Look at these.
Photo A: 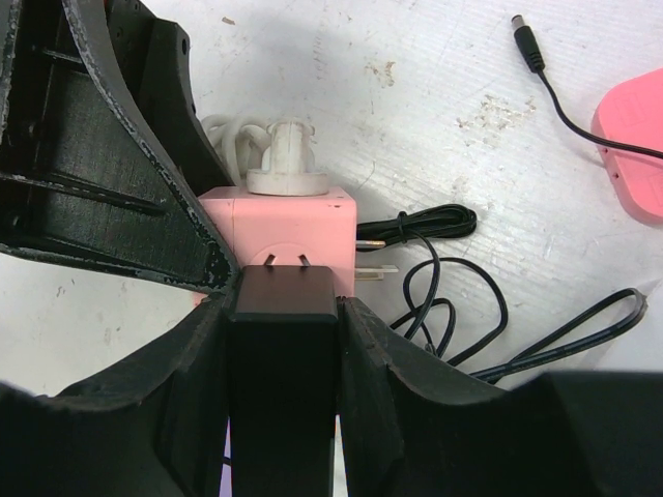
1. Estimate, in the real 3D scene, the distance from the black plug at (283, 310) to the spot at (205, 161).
4.5 in
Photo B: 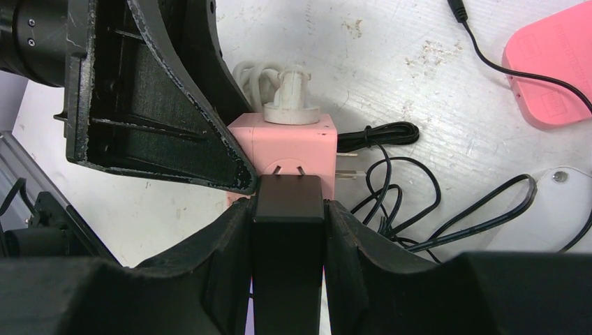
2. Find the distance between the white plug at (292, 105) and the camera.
6.4 in
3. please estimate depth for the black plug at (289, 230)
4.6 in
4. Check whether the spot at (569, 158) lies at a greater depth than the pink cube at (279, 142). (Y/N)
Y
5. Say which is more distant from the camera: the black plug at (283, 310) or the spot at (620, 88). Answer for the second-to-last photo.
The spot at (620, 88)
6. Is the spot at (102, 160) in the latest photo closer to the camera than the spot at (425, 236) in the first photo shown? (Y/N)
Y
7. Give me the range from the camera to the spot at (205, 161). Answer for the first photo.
8.2 in
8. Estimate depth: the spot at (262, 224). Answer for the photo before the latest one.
6.1 in
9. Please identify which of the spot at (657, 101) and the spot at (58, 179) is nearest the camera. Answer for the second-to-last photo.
The spot at (58, 179)
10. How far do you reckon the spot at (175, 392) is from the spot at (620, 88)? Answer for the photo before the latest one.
9.0 in
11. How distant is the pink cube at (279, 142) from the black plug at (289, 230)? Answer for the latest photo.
2.1 in
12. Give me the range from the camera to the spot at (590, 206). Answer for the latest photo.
6.1 in
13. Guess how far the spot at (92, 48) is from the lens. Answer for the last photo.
4.7 in
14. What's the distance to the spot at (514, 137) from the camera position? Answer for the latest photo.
7.7 in
